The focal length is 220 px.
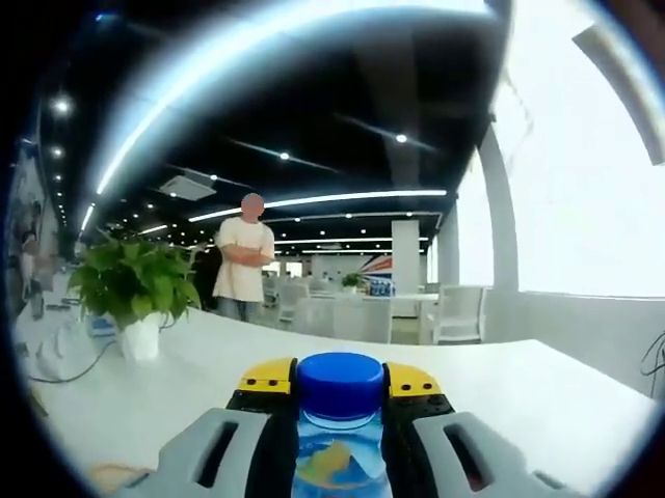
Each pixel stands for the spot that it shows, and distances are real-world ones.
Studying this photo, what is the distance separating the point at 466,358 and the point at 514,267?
1.499m

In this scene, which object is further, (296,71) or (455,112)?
(455,112)

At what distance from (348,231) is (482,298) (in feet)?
12.532

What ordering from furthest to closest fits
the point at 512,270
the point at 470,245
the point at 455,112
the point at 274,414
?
1. the point at 470,245
2. the point at 455,112
3. the point at 512,270
4. the point at 274,414

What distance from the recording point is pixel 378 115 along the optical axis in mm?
2196

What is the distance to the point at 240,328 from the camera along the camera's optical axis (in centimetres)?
90.3

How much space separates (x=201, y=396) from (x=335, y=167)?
3365 mm

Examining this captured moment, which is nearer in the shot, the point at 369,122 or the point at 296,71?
the point at 296,71

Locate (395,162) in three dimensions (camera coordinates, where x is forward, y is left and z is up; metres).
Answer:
(3.062, -0.829, 1.415)

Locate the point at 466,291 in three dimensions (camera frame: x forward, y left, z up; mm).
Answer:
(1674, -1088, -311)

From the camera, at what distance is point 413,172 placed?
129.34 inches

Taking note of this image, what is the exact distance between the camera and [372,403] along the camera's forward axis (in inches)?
3.16

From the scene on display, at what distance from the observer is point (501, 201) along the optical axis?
178.8 cm

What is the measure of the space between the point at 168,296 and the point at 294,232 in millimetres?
4772

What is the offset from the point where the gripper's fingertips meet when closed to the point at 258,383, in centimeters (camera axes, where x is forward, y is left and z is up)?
(-5.2, 4.6, 0.2)

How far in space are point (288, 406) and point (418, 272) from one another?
16.008 ft

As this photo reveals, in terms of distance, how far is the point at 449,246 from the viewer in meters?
4.143

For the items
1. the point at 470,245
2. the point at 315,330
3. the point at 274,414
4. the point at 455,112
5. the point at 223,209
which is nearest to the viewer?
the point at 274,414

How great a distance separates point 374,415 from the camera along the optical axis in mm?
80

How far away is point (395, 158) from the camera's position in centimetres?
296.0

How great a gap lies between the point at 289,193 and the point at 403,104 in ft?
8.553

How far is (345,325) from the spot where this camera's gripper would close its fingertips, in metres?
0.841

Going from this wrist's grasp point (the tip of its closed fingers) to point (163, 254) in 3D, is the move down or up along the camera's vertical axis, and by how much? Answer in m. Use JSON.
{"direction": "up", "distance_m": 0.057}

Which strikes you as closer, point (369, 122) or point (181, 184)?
point (369, 122)

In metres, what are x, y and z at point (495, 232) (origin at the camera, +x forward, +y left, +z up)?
(1.965, -1.684, 0.244)

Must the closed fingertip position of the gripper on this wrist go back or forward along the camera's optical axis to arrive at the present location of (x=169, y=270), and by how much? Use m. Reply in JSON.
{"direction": "forward", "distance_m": 0.267}

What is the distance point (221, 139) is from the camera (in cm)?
240.4
